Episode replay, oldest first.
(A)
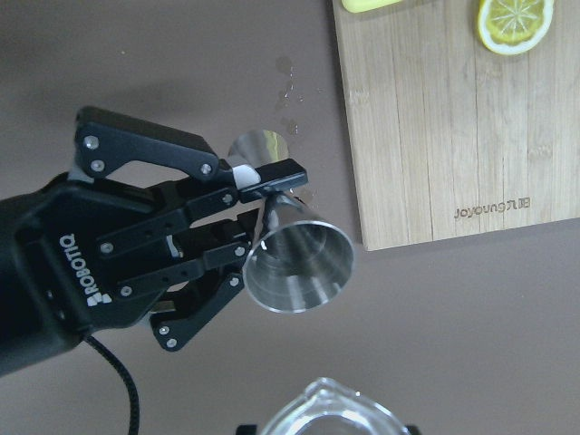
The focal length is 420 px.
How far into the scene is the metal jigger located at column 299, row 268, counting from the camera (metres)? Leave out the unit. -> 0.198
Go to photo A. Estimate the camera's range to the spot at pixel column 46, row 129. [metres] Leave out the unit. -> 0.369
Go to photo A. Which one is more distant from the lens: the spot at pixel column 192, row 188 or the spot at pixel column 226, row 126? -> spot at pixel column 226, row 126
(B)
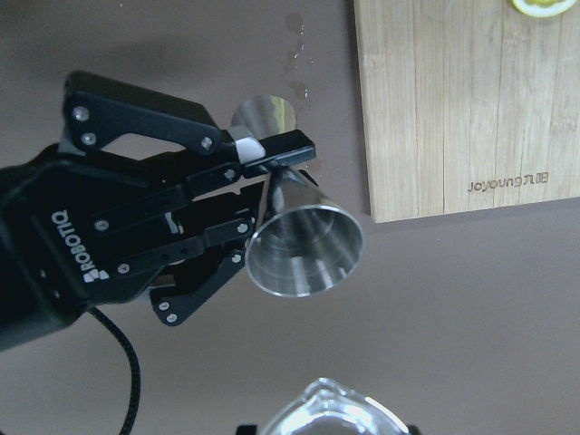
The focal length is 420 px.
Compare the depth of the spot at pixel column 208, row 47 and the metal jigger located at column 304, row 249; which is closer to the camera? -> metal jigger located at column 304, row 249
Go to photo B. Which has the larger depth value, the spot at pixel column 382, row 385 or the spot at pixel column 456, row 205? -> spot at pixel column 382, row 385
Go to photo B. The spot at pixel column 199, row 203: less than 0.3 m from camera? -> Yep
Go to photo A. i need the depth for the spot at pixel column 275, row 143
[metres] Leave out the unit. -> 0.260
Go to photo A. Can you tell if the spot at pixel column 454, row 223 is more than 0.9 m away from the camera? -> Nope
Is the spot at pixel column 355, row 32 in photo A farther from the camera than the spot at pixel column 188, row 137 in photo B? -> Yep
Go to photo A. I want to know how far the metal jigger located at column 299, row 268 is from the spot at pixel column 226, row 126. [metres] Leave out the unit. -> 0.214
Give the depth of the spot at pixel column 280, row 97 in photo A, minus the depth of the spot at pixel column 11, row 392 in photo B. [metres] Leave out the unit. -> -0.122
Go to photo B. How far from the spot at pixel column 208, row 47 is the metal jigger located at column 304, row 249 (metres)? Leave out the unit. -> 0.228
